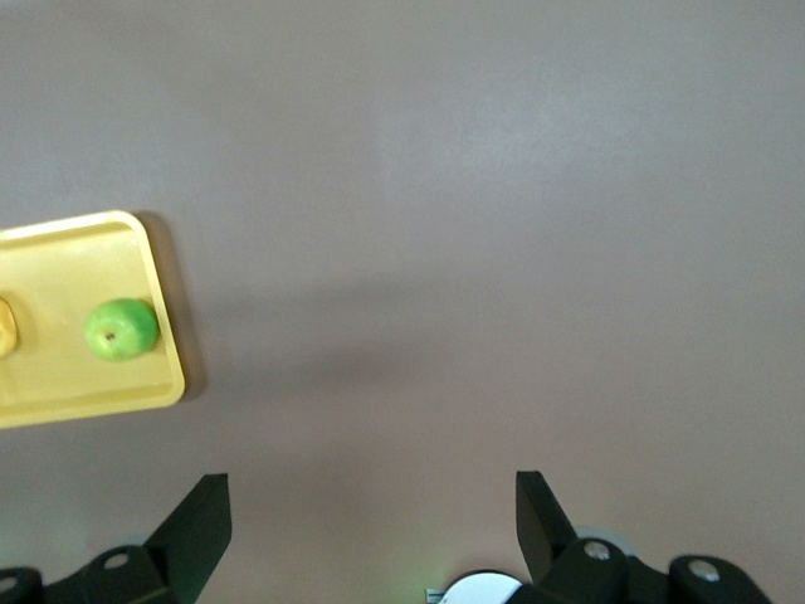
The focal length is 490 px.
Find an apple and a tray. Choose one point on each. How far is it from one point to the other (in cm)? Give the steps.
Apple: pixel (120, 327), depth: about 59.6 cm
Tray: pixel (74, 397), depth: about 69.6 cm
Difference across the image: about 16.4 cm
Depth difference = 69.6 - 59.6 = 10.0 cm
Straight-line distance = sqrt(difference across the image^2 + depth difference^2) = sqrt(16.4^2 + 10.0^2) = 19.2 cm
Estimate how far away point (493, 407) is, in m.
0.652
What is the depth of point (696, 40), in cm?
54.3
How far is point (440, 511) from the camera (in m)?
0.692
